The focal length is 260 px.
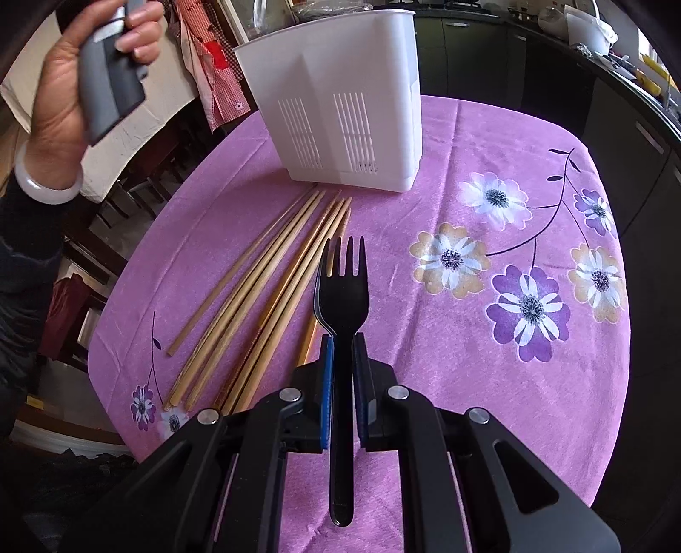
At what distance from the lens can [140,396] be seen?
19.3 cm

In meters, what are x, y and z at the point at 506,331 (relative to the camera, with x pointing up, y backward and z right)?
(-0.034, -0.148, 0.113)

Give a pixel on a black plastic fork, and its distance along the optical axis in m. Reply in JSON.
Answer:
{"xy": [343, 294], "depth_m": 0.124}

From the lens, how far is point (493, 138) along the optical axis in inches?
9.38

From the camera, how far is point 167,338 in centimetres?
21.7

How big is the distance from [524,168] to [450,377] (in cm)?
22.8

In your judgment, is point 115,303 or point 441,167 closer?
point 441,167

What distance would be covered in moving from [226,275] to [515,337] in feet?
0.801

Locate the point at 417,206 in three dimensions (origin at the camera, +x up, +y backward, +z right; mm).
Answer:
(64, -214, 69)

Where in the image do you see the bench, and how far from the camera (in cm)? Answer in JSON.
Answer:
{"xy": [490, 374], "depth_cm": 13.9}

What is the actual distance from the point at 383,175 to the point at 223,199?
201mm

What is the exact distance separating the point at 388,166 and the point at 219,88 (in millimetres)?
1169

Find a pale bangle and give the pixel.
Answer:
(48, 194)

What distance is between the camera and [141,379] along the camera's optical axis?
202 mm

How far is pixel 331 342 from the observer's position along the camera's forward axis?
0.112 meters

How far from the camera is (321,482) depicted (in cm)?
13.2

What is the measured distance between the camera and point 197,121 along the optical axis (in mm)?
1647

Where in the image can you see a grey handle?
(109, 81)

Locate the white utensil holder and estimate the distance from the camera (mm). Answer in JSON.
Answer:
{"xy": [341, 106], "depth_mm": 158}

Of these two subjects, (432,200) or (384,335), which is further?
(432,200)

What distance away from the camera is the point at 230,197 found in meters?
0.293

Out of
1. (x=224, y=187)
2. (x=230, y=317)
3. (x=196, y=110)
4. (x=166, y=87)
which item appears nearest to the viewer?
(x=230, y=317)
